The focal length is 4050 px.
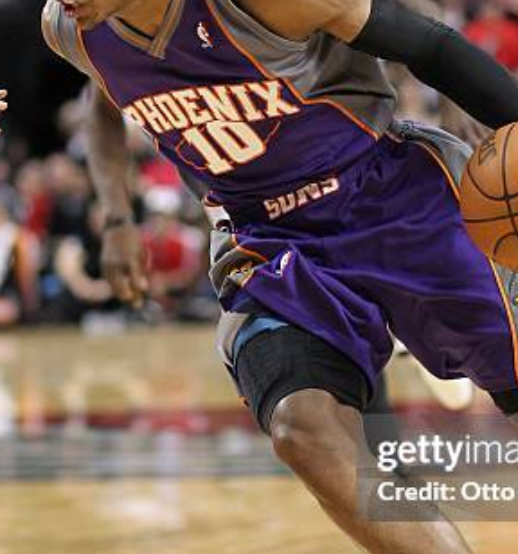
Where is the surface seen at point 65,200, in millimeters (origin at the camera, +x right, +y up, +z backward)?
(-1520, 601, -31843)

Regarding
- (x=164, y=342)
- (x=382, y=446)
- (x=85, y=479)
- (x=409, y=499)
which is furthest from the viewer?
(x=164, y=342)

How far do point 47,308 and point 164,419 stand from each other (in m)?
13.7

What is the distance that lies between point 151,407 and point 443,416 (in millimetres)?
2359

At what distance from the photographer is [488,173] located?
25.9ft

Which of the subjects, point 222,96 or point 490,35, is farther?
point 490,35

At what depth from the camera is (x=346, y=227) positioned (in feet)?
27.7

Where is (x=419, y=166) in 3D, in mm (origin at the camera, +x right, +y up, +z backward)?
(341, 235, -8584)

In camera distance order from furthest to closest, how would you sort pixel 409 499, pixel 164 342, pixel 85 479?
pixel 164 342 → pixel 85 479 → pixel 409 499

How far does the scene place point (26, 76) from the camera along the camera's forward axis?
119ft

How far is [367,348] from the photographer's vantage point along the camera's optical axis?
26.9 feet

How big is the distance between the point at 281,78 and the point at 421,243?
460mm

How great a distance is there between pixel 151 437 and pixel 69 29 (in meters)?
7.99

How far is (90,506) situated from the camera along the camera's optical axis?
43.4 feet

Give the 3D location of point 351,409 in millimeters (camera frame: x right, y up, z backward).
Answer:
(182, -260, -7963)

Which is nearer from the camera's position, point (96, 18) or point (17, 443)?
point (96, 18)

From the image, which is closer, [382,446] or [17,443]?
[382,446]

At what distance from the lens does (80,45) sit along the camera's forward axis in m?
8.63

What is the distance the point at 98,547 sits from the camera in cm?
1165

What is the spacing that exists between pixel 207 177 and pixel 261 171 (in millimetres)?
207

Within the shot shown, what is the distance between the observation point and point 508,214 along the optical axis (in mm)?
7852

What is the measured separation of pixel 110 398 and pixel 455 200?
11.3 meters

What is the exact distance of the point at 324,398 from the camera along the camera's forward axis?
7.84 metres
